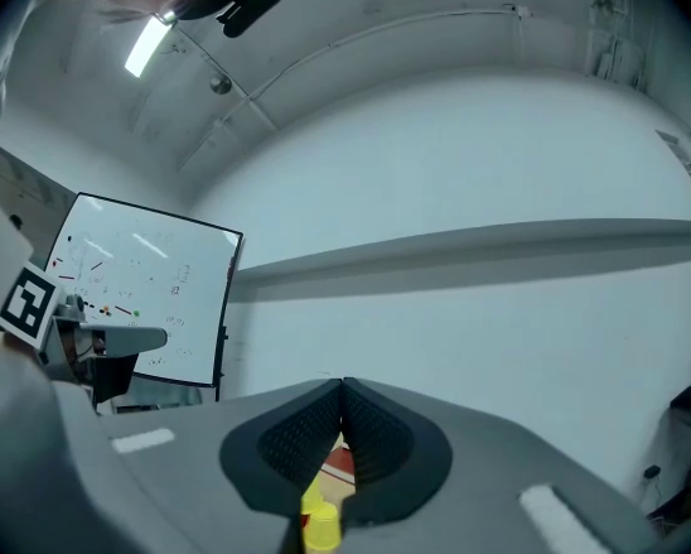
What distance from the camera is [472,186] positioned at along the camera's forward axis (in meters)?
0.581

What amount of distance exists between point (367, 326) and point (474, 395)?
46.9 cm

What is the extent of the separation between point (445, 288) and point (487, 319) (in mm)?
189

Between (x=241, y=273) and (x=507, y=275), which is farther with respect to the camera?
(x=241, y=273)

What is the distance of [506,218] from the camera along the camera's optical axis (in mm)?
495

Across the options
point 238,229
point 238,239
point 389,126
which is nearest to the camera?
point 389,126

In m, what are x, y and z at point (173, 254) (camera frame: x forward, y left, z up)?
(0.819, 0.928, 0.131)

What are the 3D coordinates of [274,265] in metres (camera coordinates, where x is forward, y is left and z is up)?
(0.940, 0.365, 0.060)

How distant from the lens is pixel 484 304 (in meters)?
0.585

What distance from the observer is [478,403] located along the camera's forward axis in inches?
18.99

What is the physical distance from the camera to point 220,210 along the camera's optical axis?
1524mm

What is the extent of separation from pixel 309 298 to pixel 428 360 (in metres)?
0.598

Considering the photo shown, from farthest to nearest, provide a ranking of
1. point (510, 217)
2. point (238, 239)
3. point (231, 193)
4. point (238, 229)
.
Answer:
point (231, 193) > point (238, 229) > point (238, 239) > point (510, 217)

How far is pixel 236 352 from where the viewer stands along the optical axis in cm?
103.7

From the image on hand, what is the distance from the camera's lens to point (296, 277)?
1012mm

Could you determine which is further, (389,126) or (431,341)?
(389,126)

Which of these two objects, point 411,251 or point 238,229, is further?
point 238,229

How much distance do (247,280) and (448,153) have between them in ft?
4.361

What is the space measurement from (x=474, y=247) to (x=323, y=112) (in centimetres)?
160.3

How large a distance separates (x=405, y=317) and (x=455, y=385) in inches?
11.98

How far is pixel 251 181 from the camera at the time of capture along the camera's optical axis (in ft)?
4.605

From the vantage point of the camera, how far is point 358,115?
1076 mm

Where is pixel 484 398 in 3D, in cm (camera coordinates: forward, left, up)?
(47.9, -46.4, -39.8)
